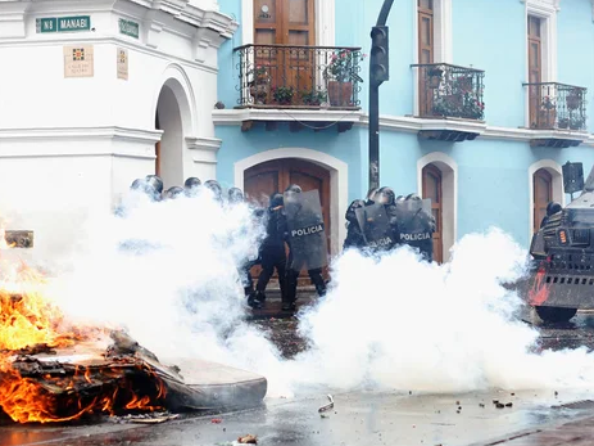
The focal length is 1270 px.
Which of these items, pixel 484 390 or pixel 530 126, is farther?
pixel 530 126

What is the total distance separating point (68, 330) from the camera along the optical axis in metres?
10.4

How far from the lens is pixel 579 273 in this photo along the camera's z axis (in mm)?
16260

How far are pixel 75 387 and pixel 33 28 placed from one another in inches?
372

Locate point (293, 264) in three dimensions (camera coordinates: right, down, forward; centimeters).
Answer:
(-5, 58, 1814)

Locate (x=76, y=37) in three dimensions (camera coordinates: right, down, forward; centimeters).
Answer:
(-302, -253, 1739)

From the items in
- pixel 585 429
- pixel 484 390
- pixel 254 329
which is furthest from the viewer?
pixel 254 329

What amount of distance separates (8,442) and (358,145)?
1506cm

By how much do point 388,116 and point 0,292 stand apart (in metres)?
14.1

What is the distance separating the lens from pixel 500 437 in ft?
27.0

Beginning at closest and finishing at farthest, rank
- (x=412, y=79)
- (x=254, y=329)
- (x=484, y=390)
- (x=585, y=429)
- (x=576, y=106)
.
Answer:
(x=585, y=429) → (x=484, y=390) → (x=254, y=329) → (x=412, y=79) → (x=576, y=106)

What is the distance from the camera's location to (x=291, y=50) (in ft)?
71.2

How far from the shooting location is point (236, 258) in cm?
1429

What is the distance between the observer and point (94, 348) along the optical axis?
9663mm

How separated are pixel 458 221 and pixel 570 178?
833 cm

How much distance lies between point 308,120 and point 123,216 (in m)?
6.69

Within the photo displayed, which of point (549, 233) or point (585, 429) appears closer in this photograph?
point (585, 429)

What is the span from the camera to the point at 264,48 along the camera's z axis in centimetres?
2145

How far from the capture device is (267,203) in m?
20.4

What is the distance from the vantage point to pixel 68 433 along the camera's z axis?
8.59 meters

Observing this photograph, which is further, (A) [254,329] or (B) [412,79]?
(B) [412,79]

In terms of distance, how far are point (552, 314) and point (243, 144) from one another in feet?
22.6

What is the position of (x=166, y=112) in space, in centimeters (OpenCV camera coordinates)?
(-209, -177, 2035)
